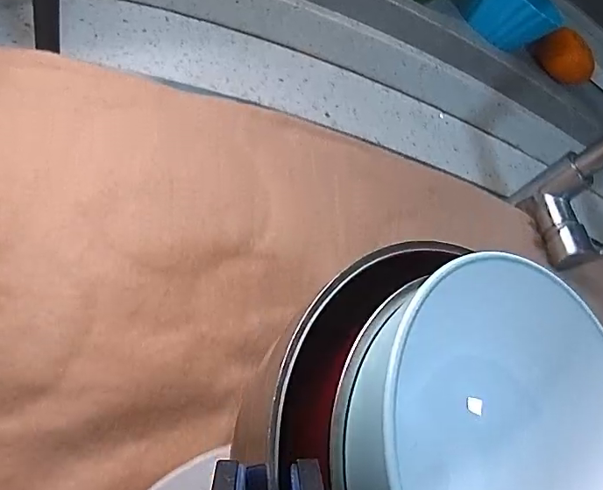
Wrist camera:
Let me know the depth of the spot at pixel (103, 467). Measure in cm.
20.4 cm
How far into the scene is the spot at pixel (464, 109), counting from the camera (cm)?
54.6 cm
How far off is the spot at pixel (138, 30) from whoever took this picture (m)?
0.403 m
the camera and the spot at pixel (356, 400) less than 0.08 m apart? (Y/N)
N
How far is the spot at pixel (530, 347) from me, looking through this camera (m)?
0.155 m
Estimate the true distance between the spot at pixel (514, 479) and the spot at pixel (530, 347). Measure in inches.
1.6 in
